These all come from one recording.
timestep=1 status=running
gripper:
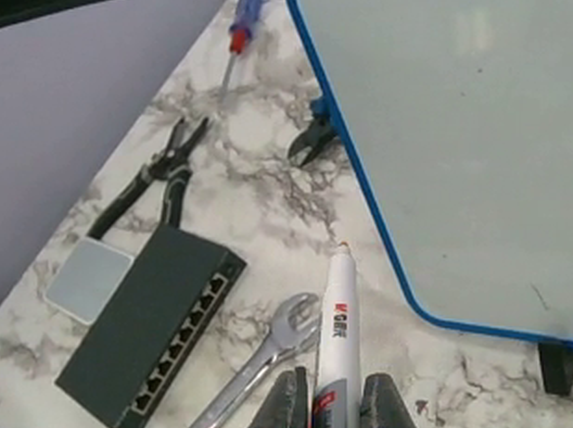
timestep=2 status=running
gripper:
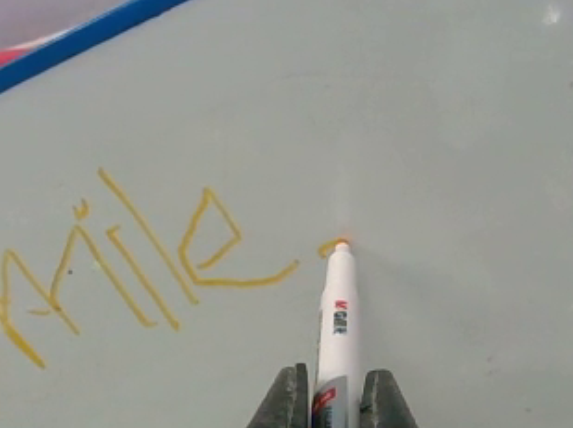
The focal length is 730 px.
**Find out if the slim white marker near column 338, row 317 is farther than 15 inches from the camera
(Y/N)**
N

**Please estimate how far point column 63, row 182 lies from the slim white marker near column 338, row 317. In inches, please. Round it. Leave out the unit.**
4

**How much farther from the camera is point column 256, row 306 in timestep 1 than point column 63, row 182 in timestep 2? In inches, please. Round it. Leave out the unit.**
13

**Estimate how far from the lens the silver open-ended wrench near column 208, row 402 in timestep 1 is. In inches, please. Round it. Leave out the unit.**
20

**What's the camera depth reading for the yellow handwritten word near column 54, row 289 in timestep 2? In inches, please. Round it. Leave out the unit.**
9

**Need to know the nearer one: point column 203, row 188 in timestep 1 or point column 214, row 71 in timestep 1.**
point column 203, row 188 in timestep 1

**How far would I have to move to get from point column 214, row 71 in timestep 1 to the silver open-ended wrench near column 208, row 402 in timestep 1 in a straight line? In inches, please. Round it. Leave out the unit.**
15

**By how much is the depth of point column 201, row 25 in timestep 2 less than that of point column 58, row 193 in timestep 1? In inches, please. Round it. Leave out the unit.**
25

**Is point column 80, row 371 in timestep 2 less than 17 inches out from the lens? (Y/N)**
Y

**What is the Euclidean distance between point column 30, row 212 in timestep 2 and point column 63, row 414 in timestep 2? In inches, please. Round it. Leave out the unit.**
3

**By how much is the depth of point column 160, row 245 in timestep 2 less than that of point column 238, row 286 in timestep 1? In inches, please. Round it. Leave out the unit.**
14

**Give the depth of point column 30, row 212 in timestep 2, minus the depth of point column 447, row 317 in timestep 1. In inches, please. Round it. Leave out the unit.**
-7

